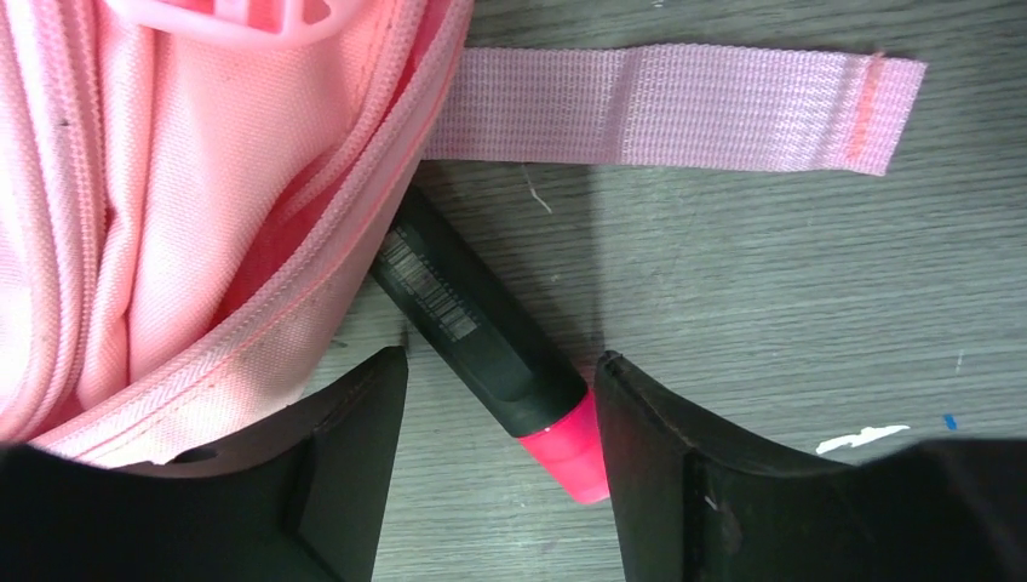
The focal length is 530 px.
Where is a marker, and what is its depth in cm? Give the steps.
Location: (485, 334)
Edge pixels: (463, 383), (534, 320)
Apparent size = √((534 − 463)² + (383 − 320)²) = 95 px
Real size ≈ 2.5 cm
Depth = focal length × real size / apparent size = 530 × 2.5 / 95 = 13.9 cm
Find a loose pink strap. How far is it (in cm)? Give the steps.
Location: (677, 109)
Edge pixels: (672, 165), (677, 44)
Apparent size = √((677 − 672)² + (165 − 44)²) = 121 px
Real size ≈ 2.7 cm
Depth = focal length × real size / apparent size = 530 × 2.7 / 121 = 11.8 cm
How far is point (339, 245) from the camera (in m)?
0.100
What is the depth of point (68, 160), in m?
0.087
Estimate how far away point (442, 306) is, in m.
0.132
